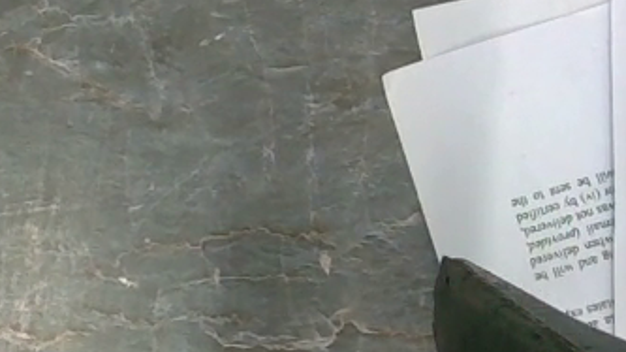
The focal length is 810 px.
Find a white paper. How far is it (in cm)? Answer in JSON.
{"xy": [500, 106], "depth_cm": 23.2}
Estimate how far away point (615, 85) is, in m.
0.227
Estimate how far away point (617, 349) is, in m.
0.099
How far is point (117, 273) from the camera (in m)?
0.246
